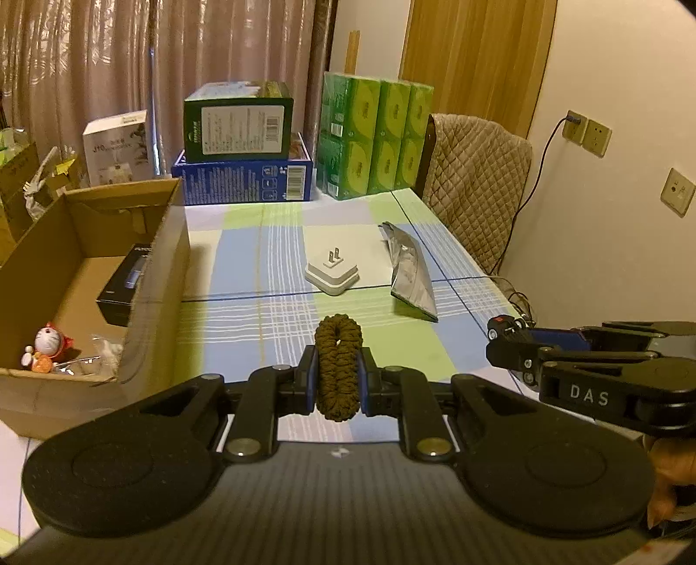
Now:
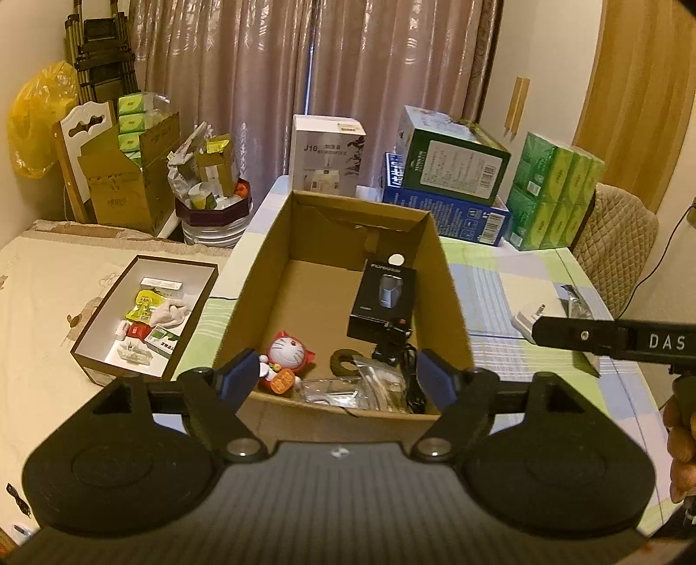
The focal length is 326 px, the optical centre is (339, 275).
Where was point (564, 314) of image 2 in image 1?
[388, 257]
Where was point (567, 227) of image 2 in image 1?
[400, 165]
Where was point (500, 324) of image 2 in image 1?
[289, 281]
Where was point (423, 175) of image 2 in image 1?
[203, 145]
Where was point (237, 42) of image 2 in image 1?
[86, 60]
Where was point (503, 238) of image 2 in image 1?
[320, 191]
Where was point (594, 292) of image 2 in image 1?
[440, 228]
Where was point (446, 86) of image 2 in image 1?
[288, 59]
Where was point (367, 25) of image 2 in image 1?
[203, 16]
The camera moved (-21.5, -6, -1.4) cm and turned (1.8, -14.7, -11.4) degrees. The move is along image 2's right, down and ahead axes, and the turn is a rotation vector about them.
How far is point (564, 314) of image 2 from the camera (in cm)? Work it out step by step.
Match in image 1: (388, 257)
Lens distortion: too large to triangulate
Estimated depth ≈ 51.1 cm
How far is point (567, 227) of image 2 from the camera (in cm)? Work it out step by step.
Match in image 1: (400, 165)
Lens distortion: too large to triangulate
Estimated depth ≈ 67.0 cm
